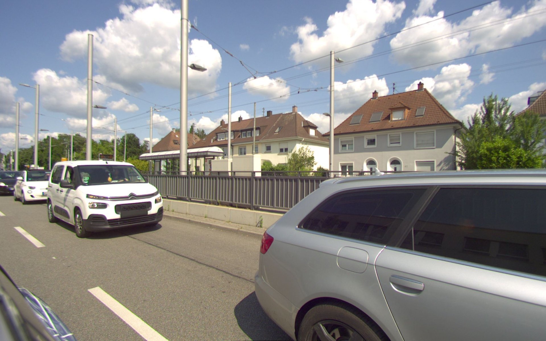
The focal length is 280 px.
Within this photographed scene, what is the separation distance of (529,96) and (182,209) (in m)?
31.5

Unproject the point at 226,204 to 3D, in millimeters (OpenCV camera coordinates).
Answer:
(-1182, 948, 7893)

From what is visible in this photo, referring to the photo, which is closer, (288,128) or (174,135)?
(288,128)

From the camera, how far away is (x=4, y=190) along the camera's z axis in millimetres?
16530

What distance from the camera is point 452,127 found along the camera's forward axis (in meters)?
26.4

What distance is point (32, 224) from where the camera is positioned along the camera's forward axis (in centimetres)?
784

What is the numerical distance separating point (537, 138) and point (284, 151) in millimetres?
25831

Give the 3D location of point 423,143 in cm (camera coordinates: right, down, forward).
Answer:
(1534, -255, 2808)

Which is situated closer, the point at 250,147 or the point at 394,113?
the point at 394,113

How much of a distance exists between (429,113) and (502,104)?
674cm

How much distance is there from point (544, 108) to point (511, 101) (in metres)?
2.19

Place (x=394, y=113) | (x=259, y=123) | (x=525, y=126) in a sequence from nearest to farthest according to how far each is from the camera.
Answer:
1. (x=525, y=126)
2. (x=394, y=113)
3. (x=259, y=123)

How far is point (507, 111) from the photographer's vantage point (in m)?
21.9

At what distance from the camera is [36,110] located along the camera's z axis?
25472 millimetres

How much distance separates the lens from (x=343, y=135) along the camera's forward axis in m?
33.4

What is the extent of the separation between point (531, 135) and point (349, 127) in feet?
55.6

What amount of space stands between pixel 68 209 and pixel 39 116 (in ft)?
83.3

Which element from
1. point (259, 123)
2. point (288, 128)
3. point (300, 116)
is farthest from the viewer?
point (259, 123)

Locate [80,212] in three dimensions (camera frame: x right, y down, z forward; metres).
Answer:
(-4.11, 0.90, 6.18)

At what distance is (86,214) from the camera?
6.12 metres

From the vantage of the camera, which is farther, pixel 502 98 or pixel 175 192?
pixel 502 98

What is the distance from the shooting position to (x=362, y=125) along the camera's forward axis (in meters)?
33.1

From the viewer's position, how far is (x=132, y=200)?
649 cm
